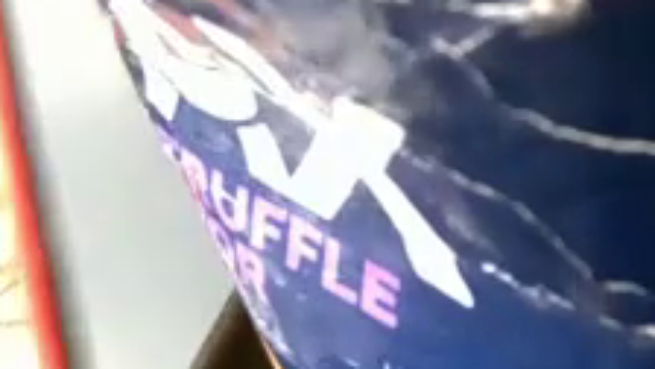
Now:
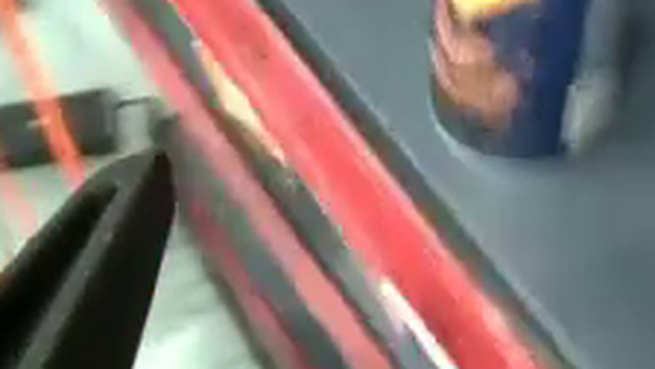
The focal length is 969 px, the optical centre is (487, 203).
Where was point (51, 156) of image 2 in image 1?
hidden
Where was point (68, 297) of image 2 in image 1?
on the gripper
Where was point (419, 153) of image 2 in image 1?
out of view
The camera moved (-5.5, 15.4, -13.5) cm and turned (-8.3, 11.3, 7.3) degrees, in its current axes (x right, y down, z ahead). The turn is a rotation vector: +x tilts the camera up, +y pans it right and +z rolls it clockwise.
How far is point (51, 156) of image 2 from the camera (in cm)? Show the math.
In image 1: hidden, so can't triangulate
Depth by eye ≈ 152.9 cm
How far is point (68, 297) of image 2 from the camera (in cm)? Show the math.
In image 1: it moves with the camera, so can't triangulate
Depth by eye ≈ 9.3 cm
